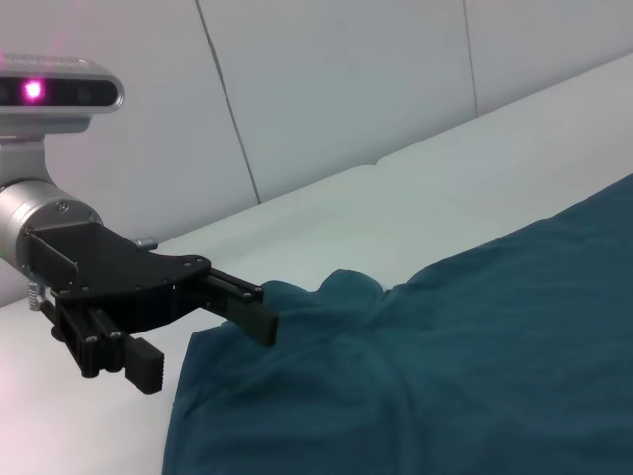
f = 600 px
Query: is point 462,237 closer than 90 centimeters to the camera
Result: Yes.
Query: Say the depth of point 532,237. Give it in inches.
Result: Approx. 23.1 inches.
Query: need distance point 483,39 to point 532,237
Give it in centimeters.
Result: Approx. 46.5 centimeters.
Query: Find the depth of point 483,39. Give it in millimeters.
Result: Approx. 933 millimeters.
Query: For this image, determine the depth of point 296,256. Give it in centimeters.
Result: Approx. 69.4 centimeters.
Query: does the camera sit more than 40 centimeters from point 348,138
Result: Yes.
